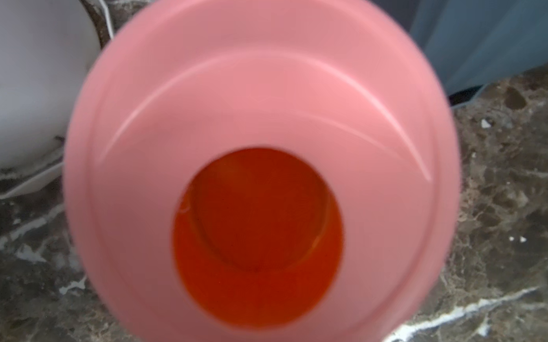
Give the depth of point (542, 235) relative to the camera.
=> 18.6 centimeters
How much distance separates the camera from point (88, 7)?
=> 18.9 centimeters
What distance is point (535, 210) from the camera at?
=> 18.8 centimeters
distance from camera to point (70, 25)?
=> 17.1 centimeters
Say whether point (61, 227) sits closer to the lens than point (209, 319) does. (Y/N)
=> N
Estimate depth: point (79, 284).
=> 15.9 centimeters
